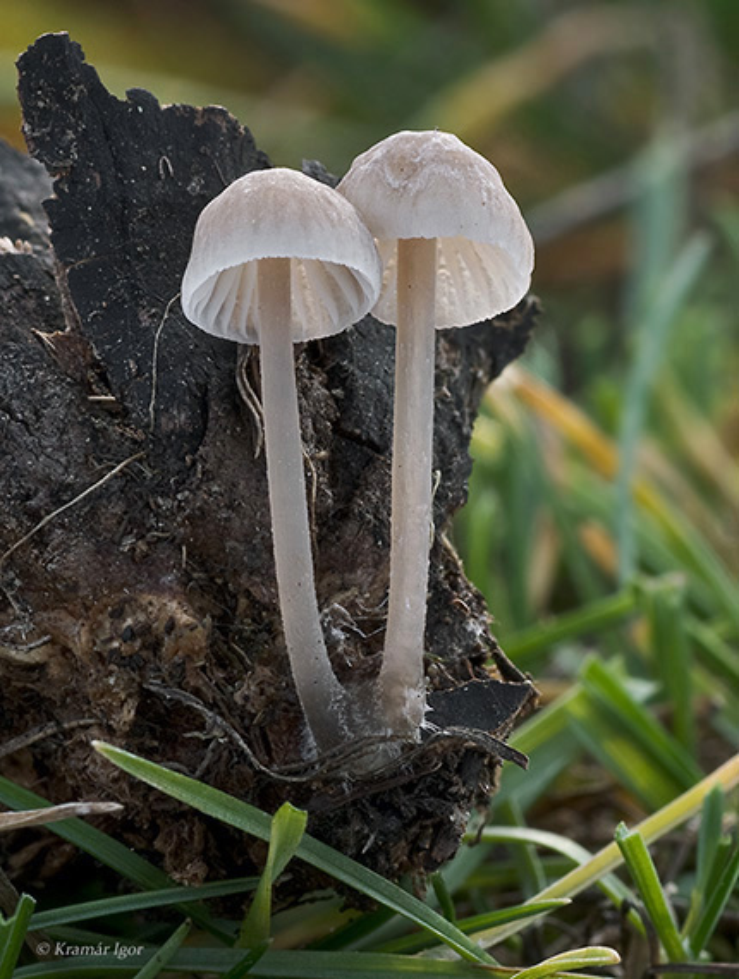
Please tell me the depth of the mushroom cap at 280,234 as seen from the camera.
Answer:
108 millimetres
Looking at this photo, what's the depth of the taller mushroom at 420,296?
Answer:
117 millimetres
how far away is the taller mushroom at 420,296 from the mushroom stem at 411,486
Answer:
13 millimetres
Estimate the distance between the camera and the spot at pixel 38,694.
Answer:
126 millimetres
